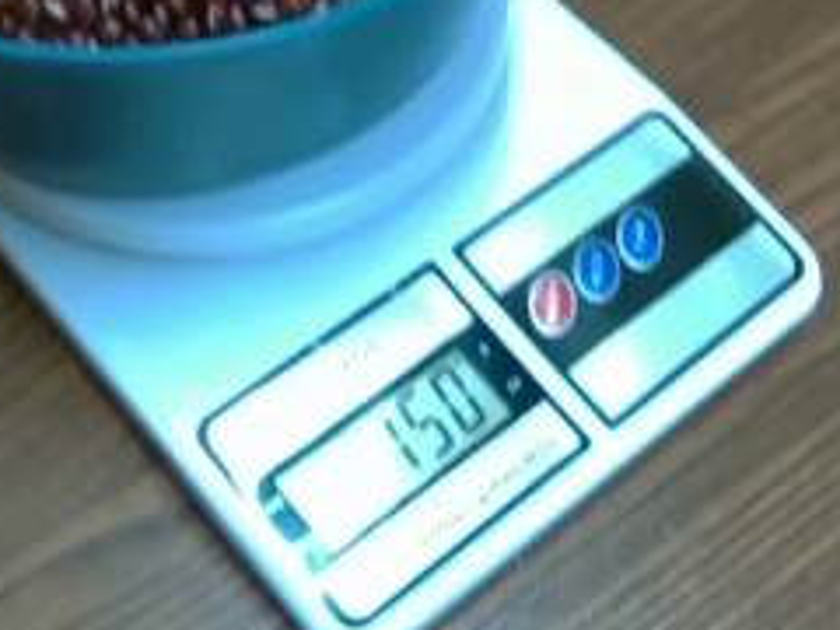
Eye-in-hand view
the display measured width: 20 mm.
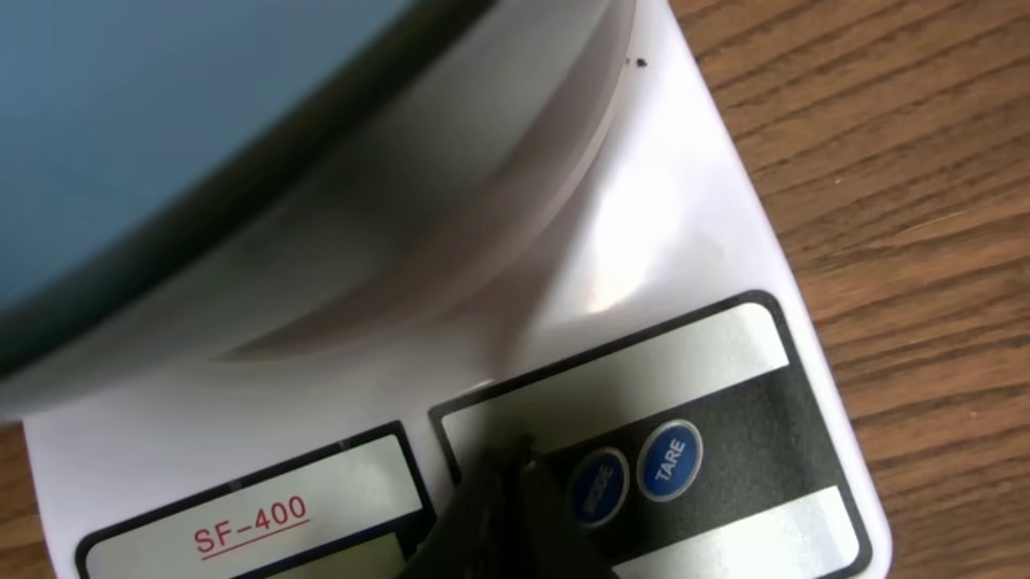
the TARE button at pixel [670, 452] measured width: 11 mm.
